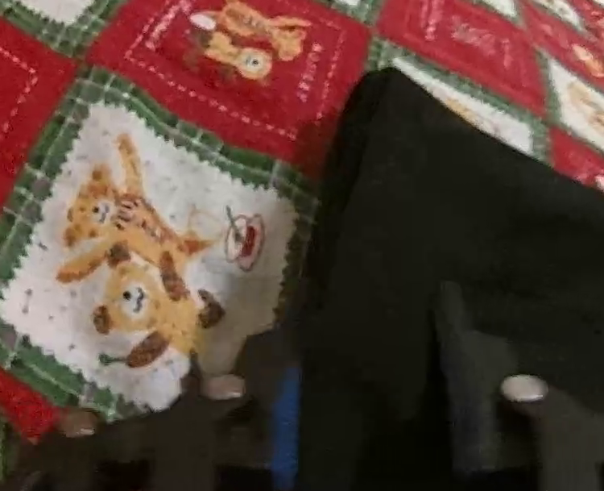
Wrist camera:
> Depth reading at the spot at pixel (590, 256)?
5.7 inches.
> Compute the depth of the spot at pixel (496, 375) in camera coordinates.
3.3 inches.
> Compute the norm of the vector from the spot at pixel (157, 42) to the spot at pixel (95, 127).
1.7 inches.
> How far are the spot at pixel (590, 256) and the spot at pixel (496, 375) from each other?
3.6 inches.
